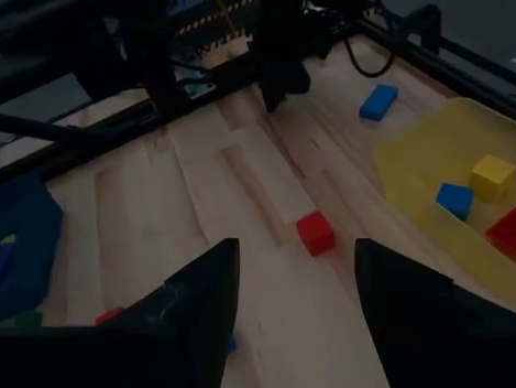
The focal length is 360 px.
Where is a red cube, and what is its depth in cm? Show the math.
Position in the image: (315, 230)
Edges: (307, 215), (325, 251)
Apparent size = sqrt((325 - 307)**2 + (251 - 215)**2) = 40 px
Actual size ~ 4.3 cm
Distance from the camera = focal length * actual size / apparent size = 360 * 4.3 / 40 = 38.7 cm
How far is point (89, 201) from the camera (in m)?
0.544
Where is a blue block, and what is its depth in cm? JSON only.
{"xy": [379, 99], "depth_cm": 49.7}
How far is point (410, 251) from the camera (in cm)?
36.1
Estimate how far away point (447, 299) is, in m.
0.068
